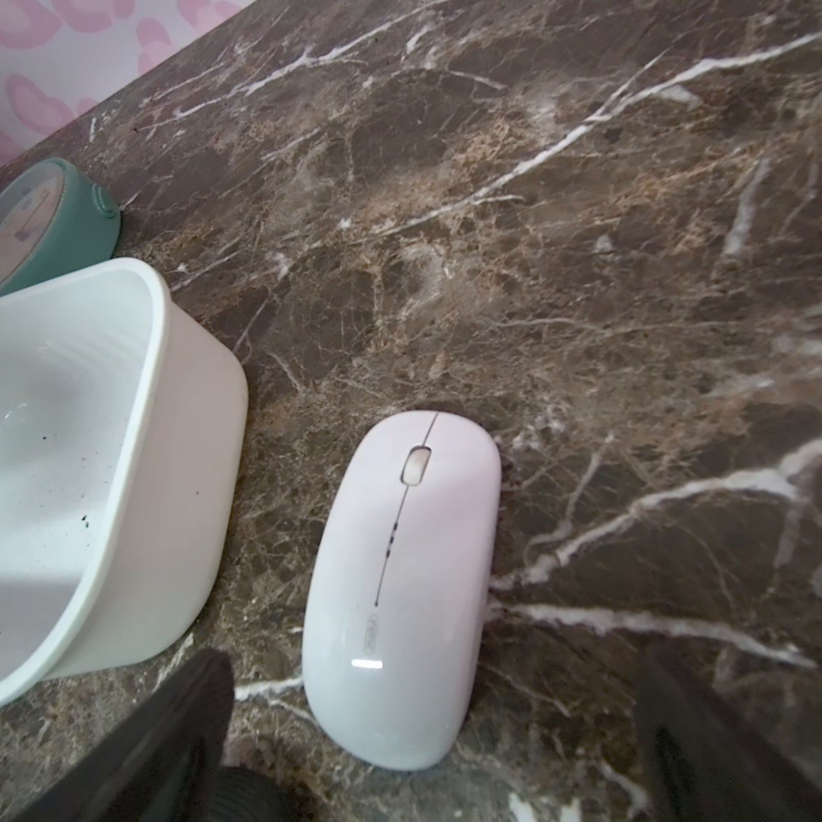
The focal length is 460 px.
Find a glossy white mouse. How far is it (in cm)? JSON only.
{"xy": [399, 580], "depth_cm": 14.3}
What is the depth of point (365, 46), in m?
0.312
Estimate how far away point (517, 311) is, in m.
0.197
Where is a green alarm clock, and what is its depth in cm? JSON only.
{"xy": [48, 229], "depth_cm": 31.5}
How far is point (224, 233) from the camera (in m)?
0.299
